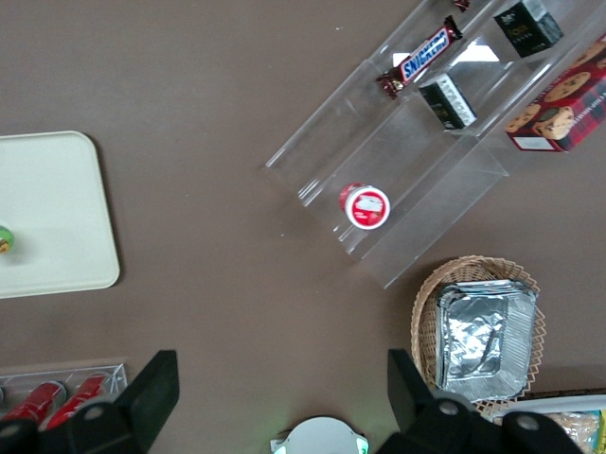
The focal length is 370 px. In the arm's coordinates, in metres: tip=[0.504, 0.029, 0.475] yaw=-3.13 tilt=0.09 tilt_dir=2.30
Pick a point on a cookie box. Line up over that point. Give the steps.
Cookie box: pixel (554, 123)
Going straight down, the gripper lands at: (286, 204)
Error right in the image ≈ 0.295 m
Error up in the image ≈ 0.113 m
Image right, in the arm's axes = (cos(yaw), sin(yaw)) = (cos(-3.13), sin(-3.13)) = (-1.000, -0.012)
Image up, in the arm's axes = (-sin(yaw), cos(yaw)) = (0.012, -1.000)
Move = error right · image right + error up · image up = 0.295 · (-1.000, -0.012) + 0.113 · (0.012, -1.000) = (-0.294, -0.117) m
Target = tip + move = (0.504, 0.029) + (-0.294, -0.117) = (0.210, -0.088) m
Distance to move = √((-0.294)² + (-0.117)²) = 0.316 m
Lined up before the move (within 0.02 m)? 0.316 ≥ 0.02, so no
